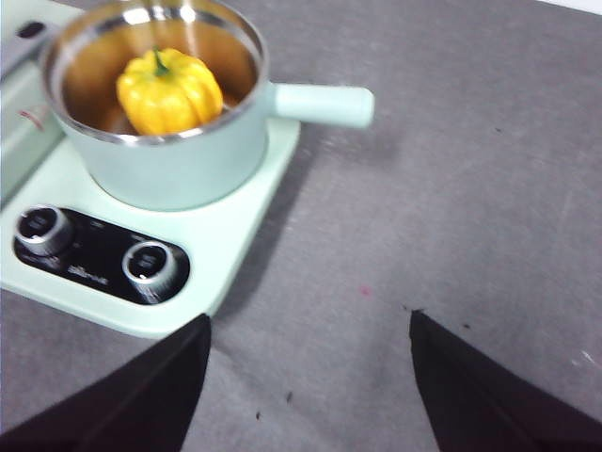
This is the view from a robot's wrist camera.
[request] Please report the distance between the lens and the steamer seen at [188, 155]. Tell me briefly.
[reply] The depth is 28.8 cm.
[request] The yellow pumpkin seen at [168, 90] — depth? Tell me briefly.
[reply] The camera is 33.4 cm from the yellow pumpkin seen at [168, 90].
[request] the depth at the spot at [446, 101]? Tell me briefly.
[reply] Estimated at 50.3 cm.
